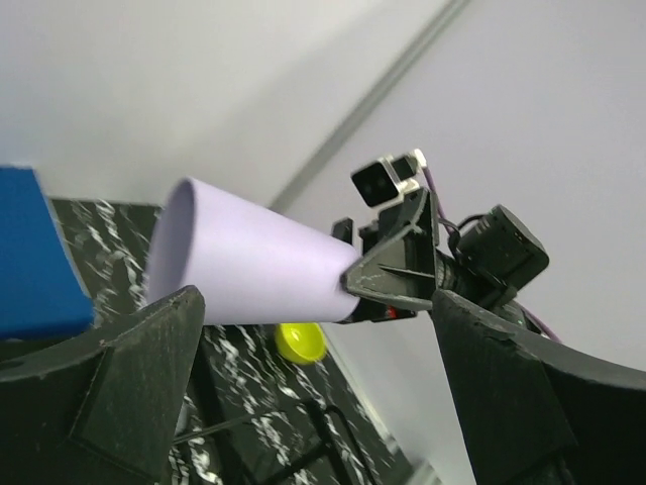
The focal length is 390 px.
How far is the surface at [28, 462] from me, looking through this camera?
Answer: 6.4 cm, roughly.
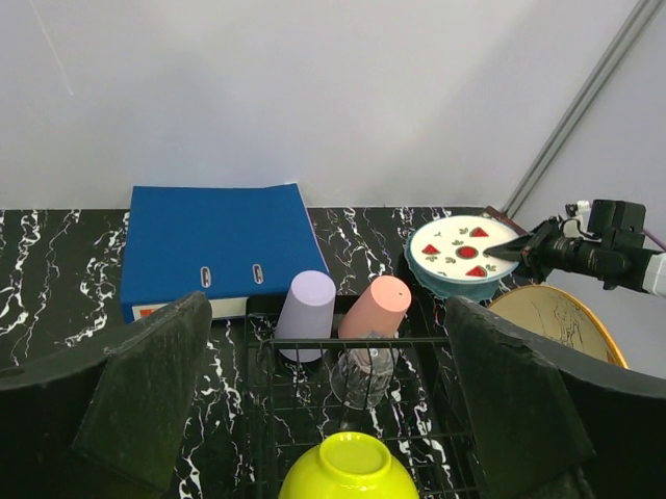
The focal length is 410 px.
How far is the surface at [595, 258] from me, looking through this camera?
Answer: 58.4 cm, roughly.
